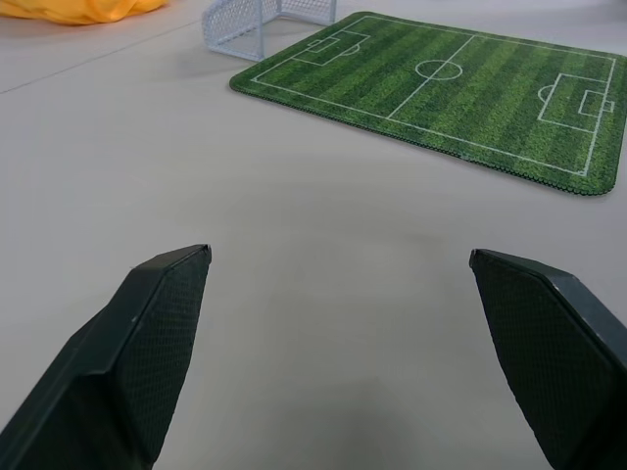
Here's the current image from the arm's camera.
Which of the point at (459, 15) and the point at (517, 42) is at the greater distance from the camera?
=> The point at (459, 15)
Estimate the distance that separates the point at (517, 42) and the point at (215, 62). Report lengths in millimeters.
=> 240 mm
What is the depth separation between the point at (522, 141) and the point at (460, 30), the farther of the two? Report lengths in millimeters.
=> 124 mm
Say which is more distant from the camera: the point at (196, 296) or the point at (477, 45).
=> The point at (477, 45)
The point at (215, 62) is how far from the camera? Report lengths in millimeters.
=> 293 mm
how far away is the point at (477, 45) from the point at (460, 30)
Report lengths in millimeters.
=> 35 mm
